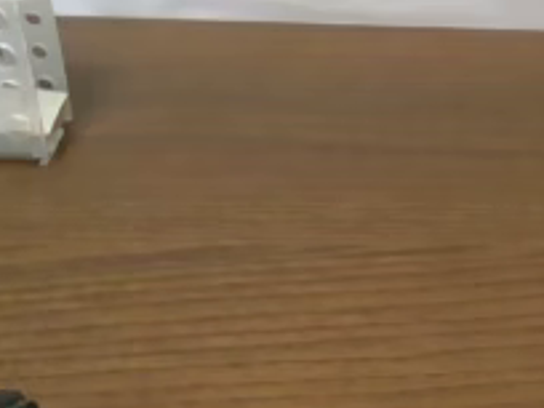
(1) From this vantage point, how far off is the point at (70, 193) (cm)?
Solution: Somewhere near 46 centimeters.
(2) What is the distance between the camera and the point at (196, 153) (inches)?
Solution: I'd estimate 19 inches.
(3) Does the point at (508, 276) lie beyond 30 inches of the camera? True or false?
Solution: False
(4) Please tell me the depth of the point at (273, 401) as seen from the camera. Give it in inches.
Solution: Somewhere near 13 inches.
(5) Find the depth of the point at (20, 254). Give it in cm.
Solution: 42 centimeters.
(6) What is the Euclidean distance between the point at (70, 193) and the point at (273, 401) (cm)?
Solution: That's roughly 18 centimeters.
